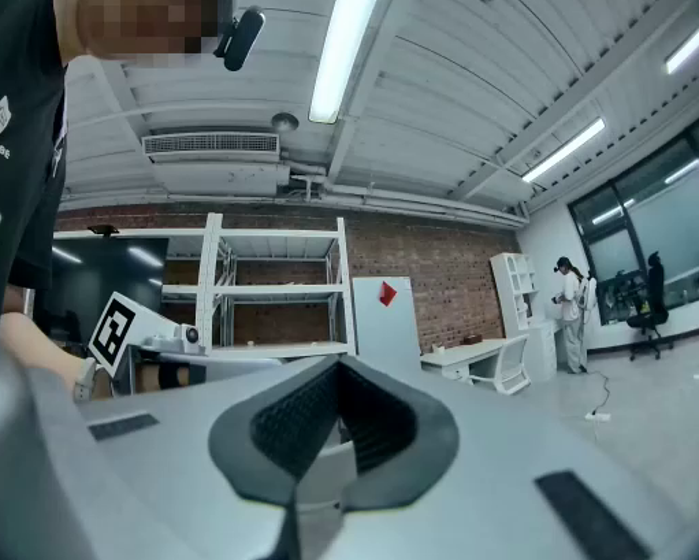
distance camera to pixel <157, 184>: 1431 millimeters
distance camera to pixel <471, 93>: 1218 millimeters
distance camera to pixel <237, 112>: 1240 millimeters
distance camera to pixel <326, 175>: 1965 millimeters
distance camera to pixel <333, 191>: 1996 millimeters
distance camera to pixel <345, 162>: 2040 millimeters
